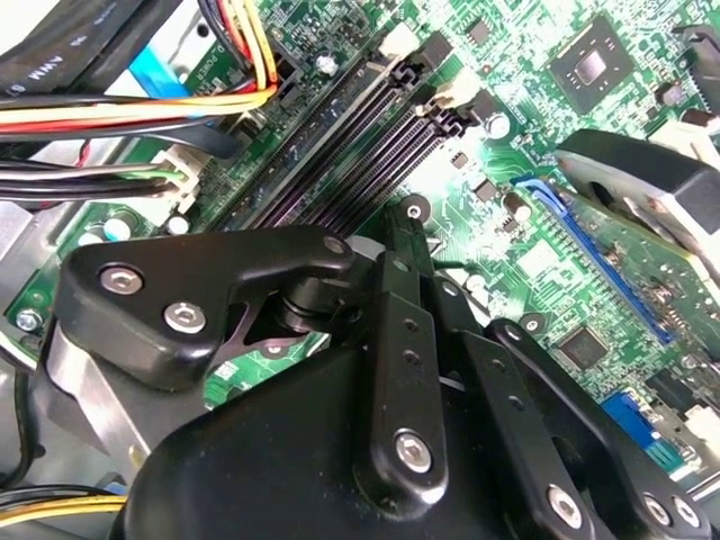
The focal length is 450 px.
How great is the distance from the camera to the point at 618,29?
0.449 ft

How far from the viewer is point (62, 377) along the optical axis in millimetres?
80

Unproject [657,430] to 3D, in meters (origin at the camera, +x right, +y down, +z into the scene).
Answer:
(0.141, 0.078, 0.208)

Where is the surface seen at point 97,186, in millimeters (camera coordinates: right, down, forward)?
(-58, -18, 98)

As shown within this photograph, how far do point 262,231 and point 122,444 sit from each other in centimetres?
5.4

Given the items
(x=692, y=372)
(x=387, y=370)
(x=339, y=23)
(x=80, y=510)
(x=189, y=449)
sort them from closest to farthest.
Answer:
(x=189, y=449) → (x=387, y=370) → (x=339, y=23) → (x=80, y=510) → (x=692, y=372)

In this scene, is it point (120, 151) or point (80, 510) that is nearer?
point (120, 151)

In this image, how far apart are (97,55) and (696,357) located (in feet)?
0.685

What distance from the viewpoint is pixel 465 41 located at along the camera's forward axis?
5.23 inches

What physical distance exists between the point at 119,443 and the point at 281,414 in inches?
1.08

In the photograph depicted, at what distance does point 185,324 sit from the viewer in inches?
2.92

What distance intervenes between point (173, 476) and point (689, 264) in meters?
0.103

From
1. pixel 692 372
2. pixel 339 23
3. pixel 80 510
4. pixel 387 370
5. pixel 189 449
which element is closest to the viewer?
pixel 189 449

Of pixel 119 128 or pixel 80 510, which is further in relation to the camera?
pixel 80 510

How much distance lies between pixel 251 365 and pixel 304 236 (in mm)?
85

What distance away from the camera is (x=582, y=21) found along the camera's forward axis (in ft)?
0.441

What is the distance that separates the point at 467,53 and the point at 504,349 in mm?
89

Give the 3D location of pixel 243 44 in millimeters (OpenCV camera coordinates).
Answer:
(-24, -47, 94)

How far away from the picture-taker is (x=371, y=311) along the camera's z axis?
0.327 ft

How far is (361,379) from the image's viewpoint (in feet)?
0.271

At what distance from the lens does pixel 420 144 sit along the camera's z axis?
0.140m

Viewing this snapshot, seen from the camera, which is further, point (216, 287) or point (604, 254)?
point (604, 254)

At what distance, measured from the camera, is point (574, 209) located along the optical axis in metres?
0.140
